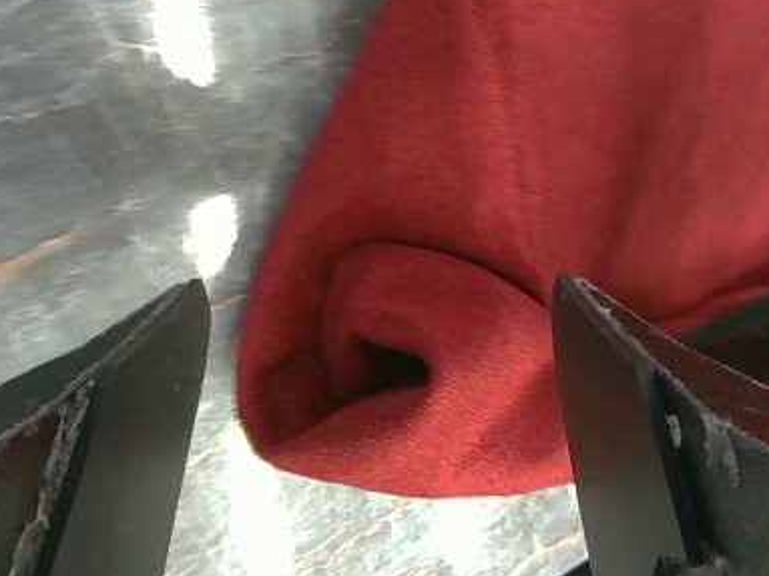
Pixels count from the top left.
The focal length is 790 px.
[INFO] tool tip to the dark red napkin @ (597, 89) along axis: 8.5cm
[INFO] required lateral move for the dark red napkin @ (597, 89): Right
